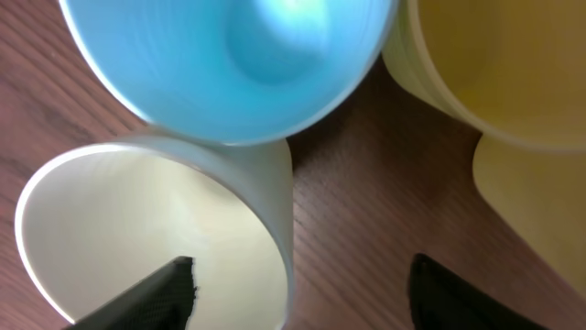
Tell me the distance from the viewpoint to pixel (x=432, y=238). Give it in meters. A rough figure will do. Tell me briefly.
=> The distance between the lens and pixel (x=432, y=238) is 0.17 m.
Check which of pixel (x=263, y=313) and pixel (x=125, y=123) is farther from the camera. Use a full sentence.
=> In terms of distance to the camera, between pixel (x=263, y=313) and pixel (x=125, y=123) the larger belongs to pixel (x=125, y=123).
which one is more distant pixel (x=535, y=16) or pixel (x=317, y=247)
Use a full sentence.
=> Comparing pixel (x=535, y=16) with pixel (x=317, y=247), the object at greater depth is pixel (x=317, y=247).
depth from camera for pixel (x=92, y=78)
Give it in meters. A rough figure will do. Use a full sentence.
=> Seen from the camera, pixel (x=92, y=78) lies at a depth of 0.16 m.
